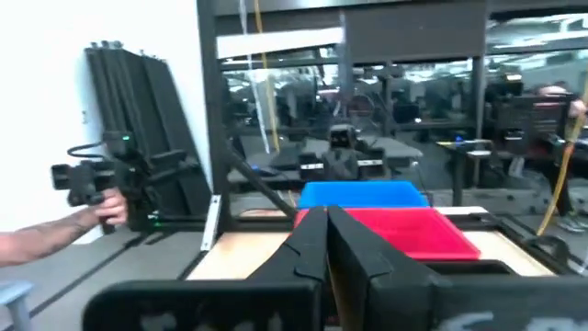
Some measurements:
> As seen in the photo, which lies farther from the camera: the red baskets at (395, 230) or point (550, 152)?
point (550, 152)
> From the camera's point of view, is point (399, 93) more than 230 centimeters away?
yep
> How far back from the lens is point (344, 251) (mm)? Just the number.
77
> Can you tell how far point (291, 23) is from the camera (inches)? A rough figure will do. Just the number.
136
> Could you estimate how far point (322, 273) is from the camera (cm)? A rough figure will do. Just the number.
6
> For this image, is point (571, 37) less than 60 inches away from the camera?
nope
